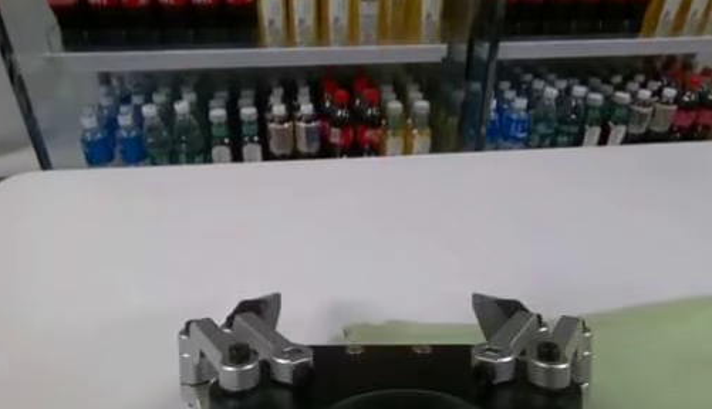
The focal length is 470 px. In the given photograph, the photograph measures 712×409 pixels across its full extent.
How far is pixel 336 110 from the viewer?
1139mm

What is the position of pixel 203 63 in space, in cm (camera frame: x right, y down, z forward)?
(-33.5, -31.1, 101.5)

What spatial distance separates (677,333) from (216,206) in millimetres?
319

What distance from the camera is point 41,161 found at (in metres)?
1.007

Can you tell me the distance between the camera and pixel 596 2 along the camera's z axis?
1.121 metres

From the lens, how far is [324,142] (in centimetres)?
119.0

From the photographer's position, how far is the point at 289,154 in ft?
3.850

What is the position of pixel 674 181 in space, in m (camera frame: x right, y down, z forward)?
(0.287, -0.021, 0.422)

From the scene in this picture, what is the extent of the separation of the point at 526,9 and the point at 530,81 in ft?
0.734

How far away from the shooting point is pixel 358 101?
1.152 meters

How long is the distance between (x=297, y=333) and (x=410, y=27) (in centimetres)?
96.6

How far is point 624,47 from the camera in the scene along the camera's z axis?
1.155 meters

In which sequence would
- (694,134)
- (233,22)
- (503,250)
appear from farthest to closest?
(694,134) > (233,22) > (503,250)

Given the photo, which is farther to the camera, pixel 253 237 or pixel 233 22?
pixel 233 22

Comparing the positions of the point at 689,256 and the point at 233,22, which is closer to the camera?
the point at 689,256

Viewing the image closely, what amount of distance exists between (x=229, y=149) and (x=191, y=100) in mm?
152

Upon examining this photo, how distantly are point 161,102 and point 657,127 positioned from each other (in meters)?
1.311

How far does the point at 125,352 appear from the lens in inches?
9.95

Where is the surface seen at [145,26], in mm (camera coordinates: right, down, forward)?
(-457, -387, 994)

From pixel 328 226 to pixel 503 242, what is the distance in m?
0.128

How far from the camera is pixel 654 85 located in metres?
1.309

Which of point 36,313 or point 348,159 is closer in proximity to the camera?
point 36,313

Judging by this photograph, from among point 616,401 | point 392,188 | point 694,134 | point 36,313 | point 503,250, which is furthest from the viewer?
point 694,134
